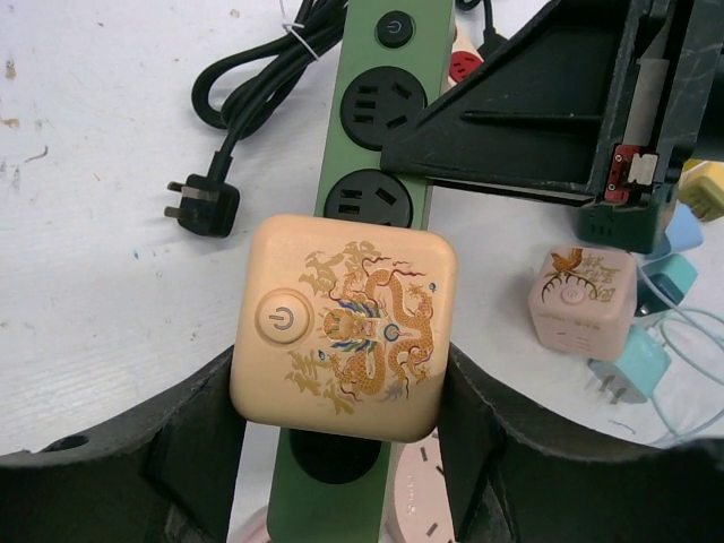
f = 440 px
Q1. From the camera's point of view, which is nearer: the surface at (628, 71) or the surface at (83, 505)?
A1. The nearer one is the surface at (83, 505).

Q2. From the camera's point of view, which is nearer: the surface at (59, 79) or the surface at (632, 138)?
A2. The nearer one is the surface at (632, 138).

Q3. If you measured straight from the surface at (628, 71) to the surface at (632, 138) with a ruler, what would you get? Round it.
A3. roughly 2 centimeters

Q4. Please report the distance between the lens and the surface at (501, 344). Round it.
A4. The depth is 32 centimeters.

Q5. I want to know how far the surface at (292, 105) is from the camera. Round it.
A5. Maybe 34 centimeters.

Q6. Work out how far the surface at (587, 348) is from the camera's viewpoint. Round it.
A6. I'd say 30 centimeters.

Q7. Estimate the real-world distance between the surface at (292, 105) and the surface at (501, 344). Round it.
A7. Around 24 centimeters, point to point.

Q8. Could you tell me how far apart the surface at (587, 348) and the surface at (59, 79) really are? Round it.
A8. It comes to 40 centimeters.

